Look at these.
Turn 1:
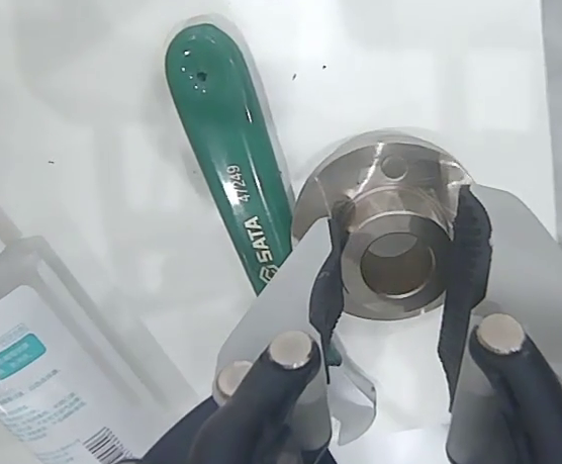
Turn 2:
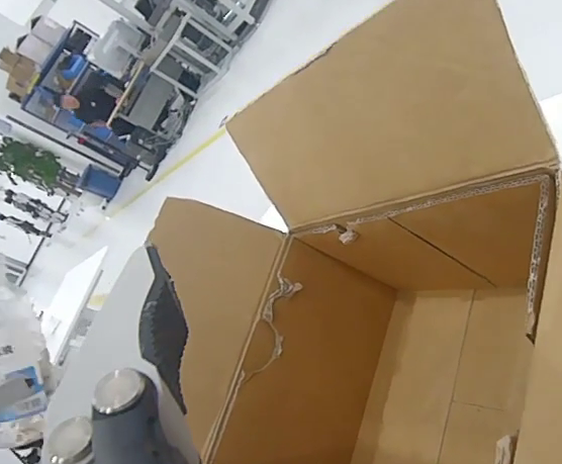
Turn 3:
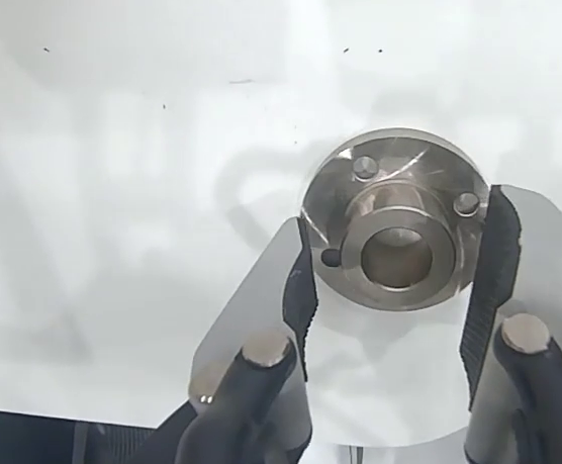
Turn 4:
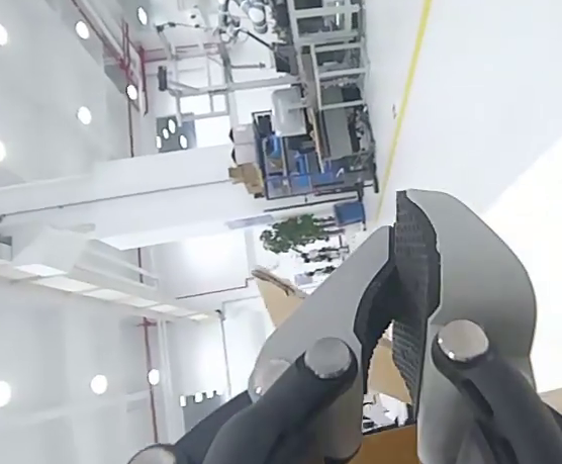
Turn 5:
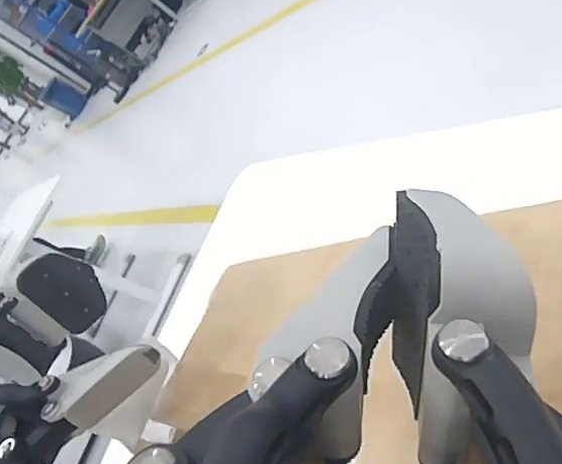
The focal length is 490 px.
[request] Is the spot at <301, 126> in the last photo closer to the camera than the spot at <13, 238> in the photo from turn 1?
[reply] no
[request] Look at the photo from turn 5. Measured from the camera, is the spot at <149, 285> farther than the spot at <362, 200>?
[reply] yes
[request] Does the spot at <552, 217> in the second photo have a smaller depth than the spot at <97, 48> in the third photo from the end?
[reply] no
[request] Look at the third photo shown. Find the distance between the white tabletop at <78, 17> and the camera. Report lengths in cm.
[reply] 13.8
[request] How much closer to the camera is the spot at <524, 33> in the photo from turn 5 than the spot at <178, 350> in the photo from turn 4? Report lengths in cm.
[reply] 646.1
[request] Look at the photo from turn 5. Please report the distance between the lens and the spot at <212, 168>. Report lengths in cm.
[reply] 265.6
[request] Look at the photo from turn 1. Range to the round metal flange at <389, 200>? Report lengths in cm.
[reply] 12.0
